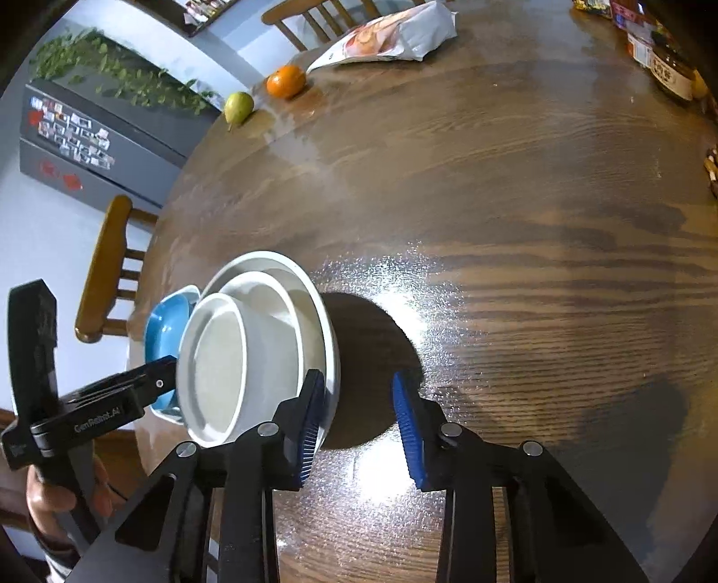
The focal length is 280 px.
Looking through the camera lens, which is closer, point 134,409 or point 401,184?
point 134,409

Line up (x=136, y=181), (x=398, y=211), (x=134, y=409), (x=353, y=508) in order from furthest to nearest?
(x=136, y=181) → (x=398, y=211) → (x=353, y=508) → (x=134, y=409)

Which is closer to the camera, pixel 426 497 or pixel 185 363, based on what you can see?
pixel 426 497

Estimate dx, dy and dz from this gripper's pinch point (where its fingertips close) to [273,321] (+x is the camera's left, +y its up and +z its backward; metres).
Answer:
(0.043, 0.029, -0.007)

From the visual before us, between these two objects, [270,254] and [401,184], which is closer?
[270,254]

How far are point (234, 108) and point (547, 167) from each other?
488 millimetres

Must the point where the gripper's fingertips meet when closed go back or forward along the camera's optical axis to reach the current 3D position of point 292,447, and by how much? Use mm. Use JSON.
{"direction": "back", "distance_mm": 58}

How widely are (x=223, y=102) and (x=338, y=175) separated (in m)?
1.432

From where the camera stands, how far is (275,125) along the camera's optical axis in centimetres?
32.4

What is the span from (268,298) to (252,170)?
254 mm

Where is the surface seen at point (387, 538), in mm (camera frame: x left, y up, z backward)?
(-20, -146, -128)

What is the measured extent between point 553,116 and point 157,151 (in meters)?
1.394

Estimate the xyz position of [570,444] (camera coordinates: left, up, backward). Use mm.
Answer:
(-111, -71, -98)

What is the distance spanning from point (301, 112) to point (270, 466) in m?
0.389

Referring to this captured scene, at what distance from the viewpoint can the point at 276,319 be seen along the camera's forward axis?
0.469 ft

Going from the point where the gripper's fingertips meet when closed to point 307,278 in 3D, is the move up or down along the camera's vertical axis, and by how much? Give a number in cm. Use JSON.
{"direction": "up", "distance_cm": 5.0}

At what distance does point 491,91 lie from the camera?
6.62 inches

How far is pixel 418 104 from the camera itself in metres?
0.203

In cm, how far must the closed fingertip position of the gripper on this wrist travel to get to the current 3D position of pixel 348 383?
4.4

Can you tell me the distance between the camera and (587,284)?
0.370 ft

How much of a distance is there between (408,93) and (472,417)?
286 mm

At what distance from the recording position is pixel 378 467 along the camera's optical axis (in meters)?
0.147

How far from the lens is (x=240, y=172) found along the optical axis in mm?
329

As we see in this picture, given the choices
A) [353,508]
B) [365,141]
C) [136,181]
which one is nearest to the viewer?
[353,508]

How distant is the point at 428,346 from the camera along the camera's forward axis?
15.2 centimetres

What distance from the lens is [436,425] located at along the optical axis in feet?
0.274

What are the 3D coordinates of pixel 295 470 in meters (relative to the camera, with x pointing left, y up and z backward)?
(0.017, -0.046, -0.066)
